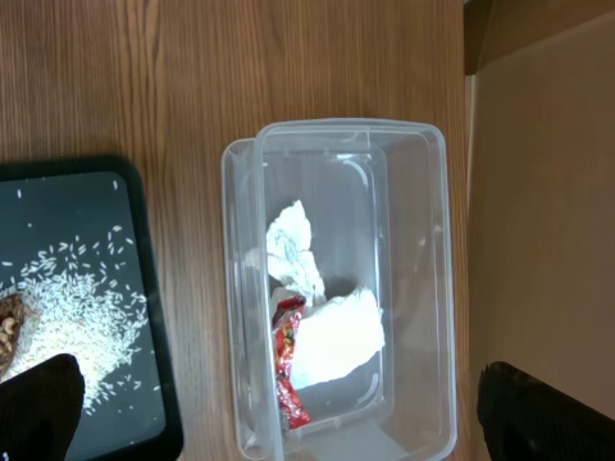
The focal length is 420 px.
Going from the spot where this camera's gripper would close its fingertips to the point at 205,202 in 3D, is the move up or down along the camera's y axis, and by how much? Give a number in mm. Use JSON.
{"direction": "up", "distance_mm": 61}

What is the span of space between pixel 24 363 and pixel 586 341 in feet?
1.719

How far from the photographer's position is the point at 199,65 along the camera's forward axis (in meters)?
0.391

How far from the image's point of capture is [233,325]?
41.3 cm

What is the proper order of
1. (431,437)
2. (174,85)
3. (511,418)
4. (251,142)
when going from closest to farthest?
(511,418) → (251,142) → (174,85) → (431,437)

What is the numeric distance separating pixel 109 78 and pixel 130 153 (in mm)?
66

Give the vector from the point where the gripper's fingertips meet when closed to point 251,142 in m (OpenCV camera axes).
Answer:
(-0.039, -0.105, 0.241)

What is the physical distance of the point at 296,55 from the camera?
1.438ft

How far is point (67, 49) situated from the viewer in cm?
33.9

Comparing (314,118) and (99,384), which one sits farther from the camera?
(314,118)

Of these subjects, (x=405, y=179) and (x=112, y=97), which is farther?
(x=405, y=179)

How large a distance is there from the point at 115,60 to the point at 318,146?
0.205 m

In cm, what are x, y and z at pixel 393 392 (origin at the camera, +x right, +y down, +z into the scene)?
(10.0, 18.9, 49.0)

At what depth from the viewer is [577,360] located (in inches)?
17.26

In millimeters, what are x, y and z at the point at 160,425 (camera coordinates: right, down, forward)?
(-138, 183, 381)

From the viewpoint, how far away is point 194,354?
396 mm

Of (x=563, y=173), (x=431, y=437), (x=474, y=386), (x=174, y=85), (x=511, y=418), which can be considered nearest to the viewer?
(x=511, y=418)

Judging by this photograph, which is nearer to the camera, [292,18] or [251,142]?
[251,142]

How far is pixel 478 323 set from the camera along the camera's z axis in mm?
560

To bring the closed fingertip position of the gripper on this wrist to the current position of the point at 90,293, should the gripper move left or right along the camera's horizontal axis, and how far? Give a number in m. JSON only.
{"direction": "left", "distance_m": 0.182}

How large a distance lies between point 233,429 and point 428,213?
292 millimetres

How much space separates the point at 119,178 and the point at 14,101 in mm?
100

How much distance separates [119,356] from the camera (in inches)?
14.25

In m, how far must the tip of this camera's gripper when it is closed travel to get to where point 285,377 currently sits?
0.320

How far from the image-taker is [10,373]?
32.2cm

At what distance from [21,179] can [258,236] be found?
0.657 ft

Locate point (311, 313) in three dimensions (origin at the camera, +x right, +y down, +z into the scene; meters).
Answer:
(0.004, 0.081, 0.409)
